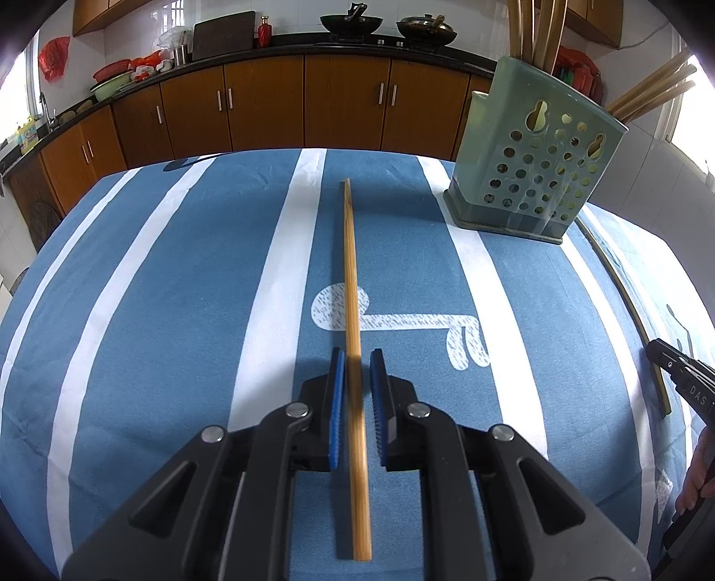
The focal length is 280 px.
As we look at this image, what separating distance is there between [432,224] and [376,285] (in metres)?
0.084

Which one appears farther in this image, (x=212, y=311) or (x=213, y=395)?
(x=212, y=311)

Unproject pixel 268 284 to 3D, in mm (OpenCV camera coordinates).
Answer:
(-53, -5, 159)

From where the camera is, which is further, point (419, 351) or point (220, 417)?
point (419, 351)

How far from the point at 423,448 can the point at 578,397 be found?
0.134 metres

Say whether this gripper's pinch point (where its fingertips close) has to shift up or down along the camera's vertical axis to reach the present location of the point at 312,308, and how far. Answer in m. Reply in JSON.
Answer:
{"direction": "up", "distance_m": 0.026}

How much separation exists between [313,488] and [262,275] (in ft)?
0.404

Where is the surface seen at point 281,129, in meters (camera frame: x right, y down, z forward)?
(-0.368, -0.793, 1.137)

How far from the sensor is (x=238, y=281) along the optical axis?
15.9cm

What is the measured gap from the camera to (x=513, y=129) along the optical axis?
14.1 centimetres

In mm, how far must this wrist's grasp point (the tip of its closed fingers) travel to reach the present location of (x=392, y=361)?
19

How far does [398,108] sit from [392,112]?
0.037 m

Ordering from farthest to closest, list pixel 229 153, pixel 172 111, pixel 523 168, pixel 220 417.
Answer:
pixel 172 111, pixel 229 153, pixel 523 168, pixel 220 417

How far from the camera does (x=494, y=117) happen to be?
0.461 ft

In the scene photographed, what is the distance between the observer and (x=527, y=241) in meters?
0.215

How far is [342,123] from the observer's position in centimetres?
113.6

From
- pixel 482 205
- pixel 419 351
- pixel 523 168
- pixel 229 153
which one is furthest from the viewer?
pixel 229 153

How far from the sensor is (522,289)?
0.175 meters

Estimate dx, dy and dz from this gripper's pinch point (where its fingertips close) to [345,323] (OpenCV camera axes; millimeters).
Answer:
(-6, -18, 13)

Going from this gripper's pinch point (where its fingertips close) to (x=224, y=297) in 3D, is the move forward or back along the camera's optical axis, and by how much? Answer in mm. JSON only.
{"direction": "forward", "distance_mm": 20}

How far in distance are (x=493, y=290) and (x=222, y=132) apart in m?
1.452

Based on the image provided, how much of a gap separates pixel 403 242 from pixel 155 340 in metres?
0.176

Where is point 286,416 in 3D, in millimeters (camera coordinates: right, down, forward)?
(-21, 37, 73)

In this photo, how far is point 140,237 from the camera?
0.178 m

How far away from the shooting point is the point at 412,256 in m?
0.185

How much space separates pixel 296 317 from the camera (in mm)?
146

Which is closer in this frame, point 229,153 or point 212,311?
point 212,311
